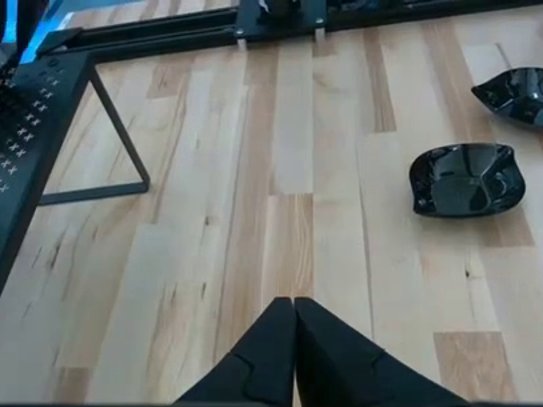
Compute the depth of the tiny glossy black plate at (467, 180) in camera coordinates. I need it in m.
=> about 0.368m
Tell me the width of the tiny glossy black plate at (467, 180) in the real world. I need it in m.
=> about 0.090m
